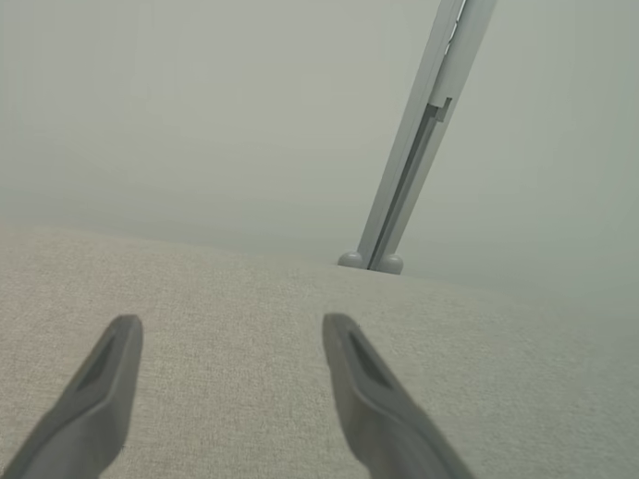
(1) Let me know the depth of the spot at pixel (564, 414). Use millimeters. Use a full sentence.
Solution: The distance from the camera to the spot at pixel (564, 414) is 326 millimeters.
(2) Let me know the depth of the spot at pixel (384, 183). Use millimeters. Use a full sentence.
Solution: The distance from the camera to the spot at pixel (384, 183) is 778 millimeters.
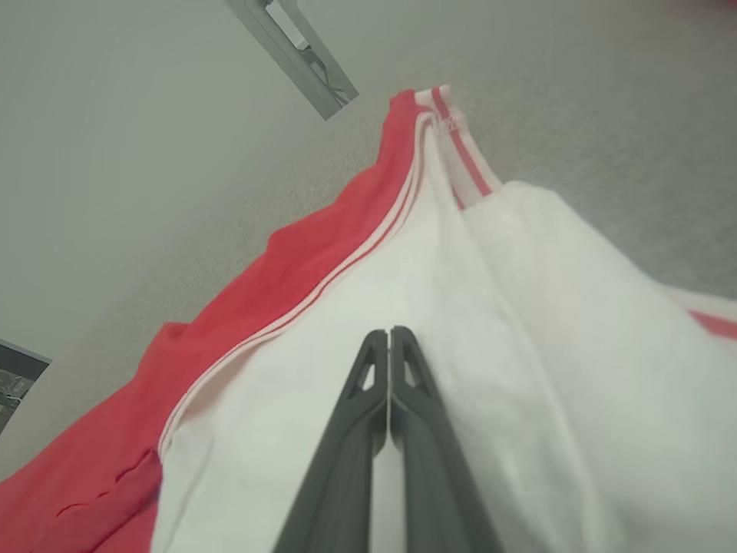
(3) Let me know the depth of the spot at pixel (672, 397). Use millimeters. Use a full sentence.
Solution: The distance from the camera to the spot at pixel (672, 397) is 71 millimeters.
(4) Let me know the depth of the spot at pixel (708, 295). Use millimeters. Use a full sentence.
Solution: The distance from the camera to the spot at pixel (708, 295) is 82 millimeters.
